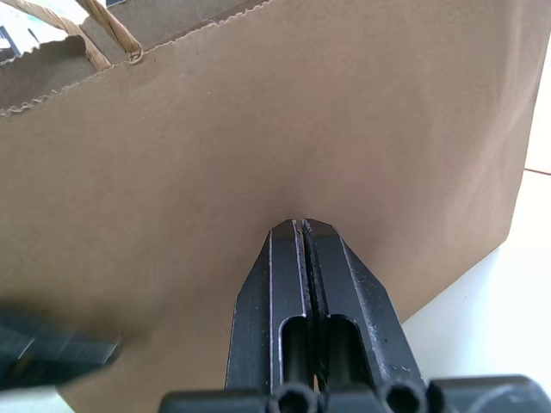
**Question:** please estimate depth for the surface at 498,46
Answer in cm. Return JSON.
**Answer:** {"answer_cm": 10.4}

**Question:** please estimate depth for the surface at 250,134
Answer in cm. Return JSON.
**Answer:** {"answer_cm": 8.2}

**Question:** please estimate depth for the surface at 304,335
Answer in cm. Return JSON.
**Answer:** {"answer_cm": 6.2}

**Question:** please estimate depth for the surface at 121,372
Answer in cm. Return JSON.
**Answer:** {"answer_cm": 9.7}

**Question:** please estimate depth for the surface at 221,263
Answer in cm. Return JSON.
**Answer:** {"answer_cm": 9.5}

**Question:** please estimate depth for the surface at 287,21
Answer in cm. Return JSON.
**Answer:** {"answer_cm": 7.5}

